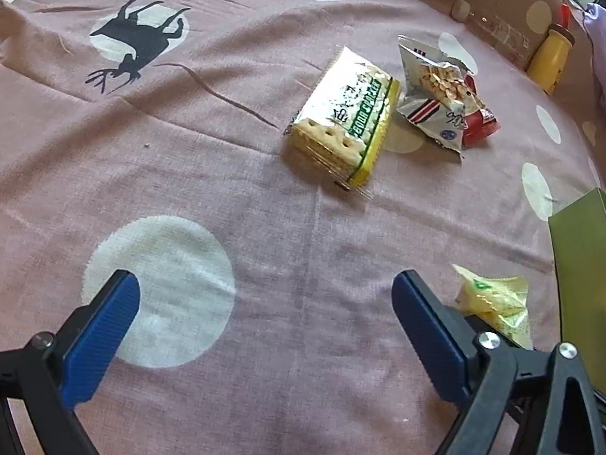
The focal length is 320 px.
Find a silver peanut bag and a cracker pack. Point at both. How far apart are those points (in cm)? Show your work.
Silver peanut bag: at (433, 95), depth ≈ 19.7 cm
Cracker pack: at (344, 116), depth ≈ 18.5 cm
Offset across the image ≈ 7.5 cm
Depth offset = 19.7 − 18.5 = 1.2 cm
Distance = √(offset across the image² + depth offset²) = √(7.5² + 1.2²) = 7.6 cm
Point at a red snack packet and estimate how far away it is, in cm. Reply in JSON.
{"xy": [481, 120], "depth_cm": 23.4}
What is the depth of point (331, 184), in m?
0.180
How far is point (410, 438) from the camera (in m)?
0.114
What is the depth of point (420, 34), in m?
0.301
